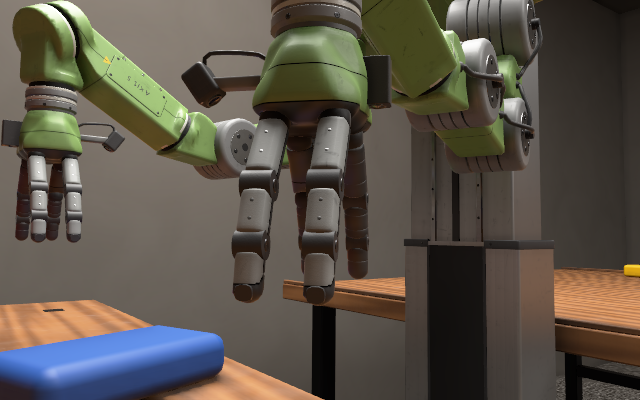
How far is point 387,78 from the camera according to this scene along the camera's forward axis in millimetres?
333

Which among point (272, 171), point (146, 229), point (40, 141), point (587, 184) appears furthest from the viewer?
point (587, 184)

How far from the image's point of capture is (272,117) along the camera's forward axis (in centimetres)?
31.3

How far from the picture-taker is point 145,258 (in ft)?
7.279

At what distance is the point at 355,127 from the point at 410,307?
828mm

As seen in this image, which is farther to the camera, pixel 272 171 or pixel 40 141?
pixel 40 141

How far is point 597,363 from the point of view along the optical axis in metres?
4.247

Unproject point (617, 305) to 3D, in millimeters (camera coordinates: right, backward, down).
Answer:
(713, -1281, 253)

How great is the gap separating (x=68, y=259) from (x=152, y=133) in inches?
58.90

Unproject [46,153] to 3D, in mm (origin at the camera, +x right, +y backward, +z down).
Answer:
(-329, -642, -56)

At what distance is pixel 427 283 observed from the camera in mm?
1071

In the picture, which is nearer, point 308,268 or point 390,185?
point 308,268

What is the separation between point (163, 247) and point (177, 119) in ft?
5.167

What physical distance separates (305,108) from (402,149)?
2.855 metres

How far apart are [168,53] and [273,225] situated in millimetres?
912

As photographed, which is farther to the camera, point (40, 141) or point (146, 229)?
point (146, 229)

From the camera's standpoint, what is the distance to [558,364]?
393.0 centimetres

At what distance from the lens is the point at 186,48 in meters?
2.368

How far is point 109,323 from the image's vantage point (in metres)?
0.954

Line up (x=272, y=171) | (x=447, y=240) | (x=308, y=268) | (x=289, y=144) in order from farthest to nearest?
(x=447, y=240) > (x=289, y=144) > (x=272, y=171) > (x=308, y=268)

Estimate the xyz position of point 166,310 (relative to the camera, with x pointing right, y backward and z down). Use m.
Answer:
(-0.649, -2.259, 0.467)

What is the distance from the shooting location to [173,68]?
2.329m

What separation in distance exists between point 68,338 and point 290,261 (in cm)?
183.2
